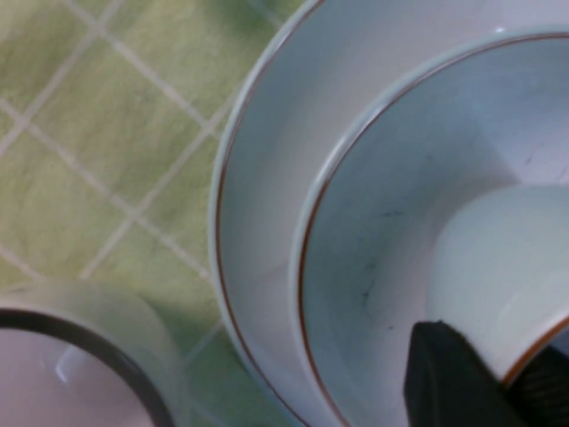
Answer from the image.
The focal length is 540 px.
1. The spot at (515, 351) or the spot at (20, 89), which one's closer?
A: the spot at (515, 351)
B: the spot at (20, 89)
A
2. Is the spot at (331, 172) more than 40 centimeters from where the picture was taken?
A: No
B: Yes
A
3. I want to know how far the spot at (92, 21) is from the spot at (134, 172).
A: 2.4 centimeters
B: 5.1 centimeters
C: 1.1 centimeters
B
